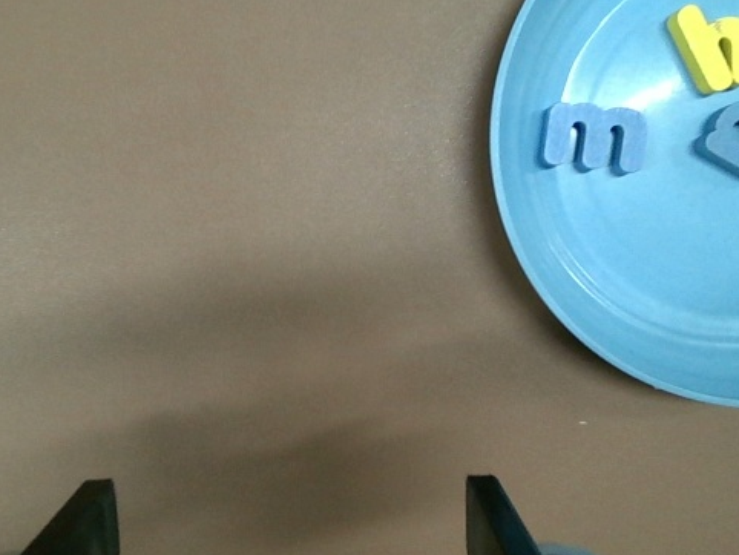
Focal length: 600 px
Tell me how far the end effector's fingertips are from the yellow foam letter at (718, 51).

21.2 cm

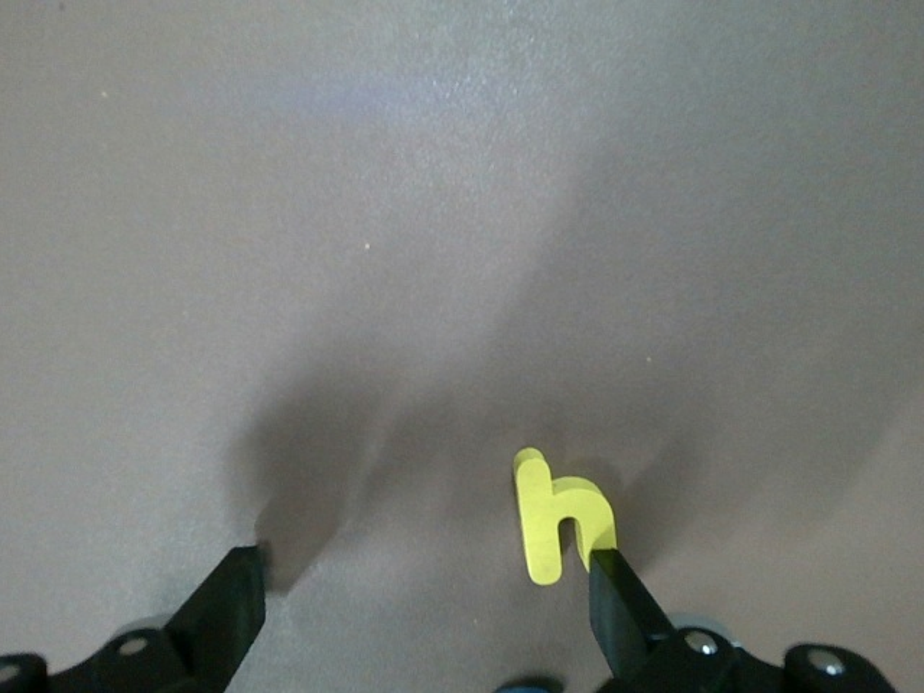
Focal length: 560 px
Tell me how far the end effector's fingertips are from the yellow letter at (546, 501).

4.4 cm

